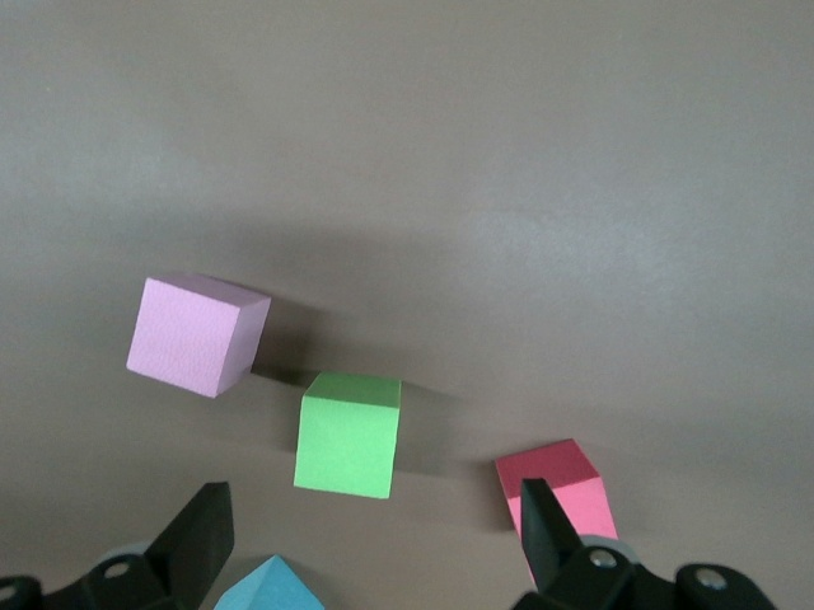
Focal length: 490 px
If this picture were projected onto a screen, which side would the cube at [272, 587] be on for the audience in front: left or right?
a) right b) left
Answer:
b)
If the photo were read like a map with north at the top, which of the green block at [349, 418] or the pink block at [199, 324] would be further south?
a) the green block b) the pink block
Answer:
a)
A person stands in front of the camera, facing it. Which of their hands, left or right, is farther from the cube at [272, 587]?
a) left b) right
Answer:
a)
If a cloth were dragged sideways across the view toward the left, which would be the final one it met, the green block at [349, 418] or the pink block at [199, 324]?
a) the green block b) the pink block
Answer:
b)
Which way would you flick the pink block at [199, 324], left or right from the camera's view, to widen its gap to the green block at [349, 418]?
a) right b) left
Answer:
b)
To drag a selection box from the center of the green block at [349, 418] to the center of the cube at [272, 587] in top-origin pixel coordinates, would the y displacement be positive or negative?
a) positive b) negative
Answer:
a)
